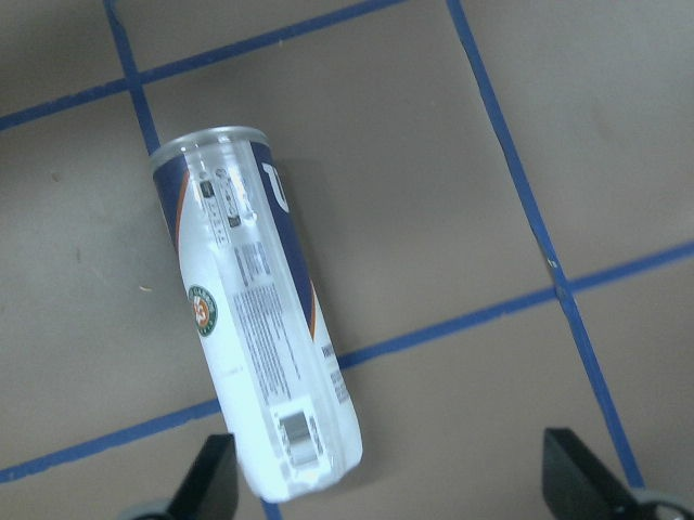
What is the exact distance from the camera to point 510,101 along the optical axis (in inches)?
14.37

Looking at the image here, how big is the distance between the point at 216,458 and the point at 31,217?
305mm

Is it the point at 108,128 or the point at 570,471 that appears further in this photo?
the point at 108,128

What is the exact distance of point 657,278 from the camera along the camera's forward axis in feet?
1.16

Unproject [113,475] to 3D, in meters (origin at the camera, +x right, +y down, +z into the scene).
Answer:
(-0.158, 0.144, 0.338)

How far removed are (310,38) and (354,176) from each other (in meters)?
0.11

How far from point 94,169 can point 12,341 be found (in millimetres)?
132

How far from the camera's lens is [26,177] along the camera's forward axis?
35.6 centimetres

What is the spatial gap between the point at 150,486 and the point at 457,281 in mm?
251

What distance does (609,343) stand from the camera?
13.79 inches

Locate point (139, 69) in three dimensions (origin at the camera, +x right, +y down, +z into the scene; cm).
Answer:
(-15.2, -14.0, 36.5)

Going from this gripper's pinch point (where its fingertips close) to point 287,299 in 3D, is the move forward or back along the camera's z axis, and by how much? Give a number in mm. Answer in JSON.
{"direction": "forward", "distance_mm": 129}

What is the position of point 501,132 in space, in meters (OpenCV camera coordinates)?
(0.110, -0.093, 0.363)

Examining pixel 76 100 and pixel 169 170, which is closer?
pixel 169 170

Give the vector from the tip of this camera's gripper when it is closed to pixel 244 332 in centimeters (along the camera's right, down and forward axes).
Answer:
(-7.0, -1.9, 11.7)

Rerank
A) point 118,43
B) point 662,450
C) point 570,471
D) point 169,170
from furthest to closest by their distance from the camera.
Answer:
point 118,43 → point 662,450 → point 169,170 → point 570,471

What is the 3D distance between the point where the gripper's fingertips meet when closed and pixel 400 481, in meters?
0.20

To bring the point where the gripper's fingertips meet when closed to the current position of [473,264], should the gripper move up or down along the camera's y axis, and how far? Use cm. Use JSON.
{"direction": "up", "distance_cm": 5.6}

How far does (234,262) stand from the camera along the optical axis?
0.28 m

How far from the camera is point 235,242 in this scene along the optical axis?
11.24 inches

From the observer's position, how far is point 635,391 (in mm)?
347

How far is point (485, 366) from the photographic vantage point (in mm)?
348

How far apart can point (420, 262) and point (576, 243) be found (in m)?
0.11

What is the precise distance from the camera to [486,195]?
359mm

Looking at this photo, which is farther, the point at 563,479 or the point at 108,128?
the point at 108,128

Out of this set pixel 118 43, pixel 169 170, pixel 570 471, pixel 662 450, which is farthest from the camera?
pixel 118 43

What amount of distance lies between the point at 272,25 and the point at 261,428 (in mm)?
281
